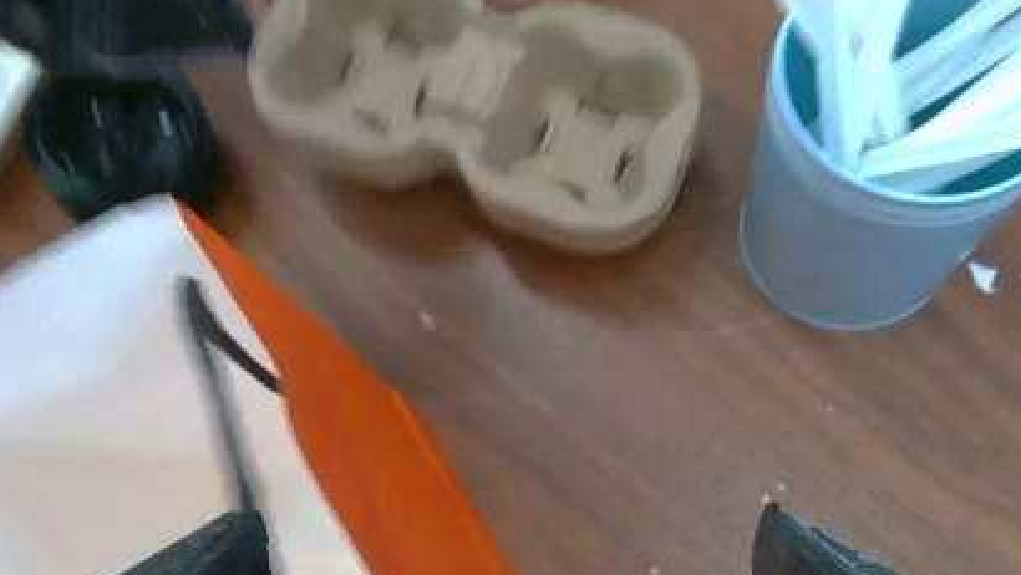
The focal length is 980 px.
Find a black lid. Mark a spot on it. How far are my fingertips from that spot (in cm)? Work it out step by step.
Where the fingertips would meet: at (506, 524), depth ≈ 14.9 cm
Black lid: at (110, 143), depth ≈ 51.1 cm
Ahead = object depth - fingertip depth = 51.1 - 14.9 = 36.2 cm
Right of the fingertips ≈ -21.1 cm
Down from the fingertips ≈ -15.6 cm
Total distance = √(ahead² + right² + down²) = √(36.2² + (-21.1)² + (-15.6)²) = 44.7 cm
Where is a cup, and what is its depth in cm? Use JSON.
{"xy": [847, 252], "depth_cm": 39.5}
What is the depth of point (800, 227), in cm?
40.2
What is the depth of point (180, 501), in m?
0.251
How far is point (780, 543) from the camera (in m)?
0.138
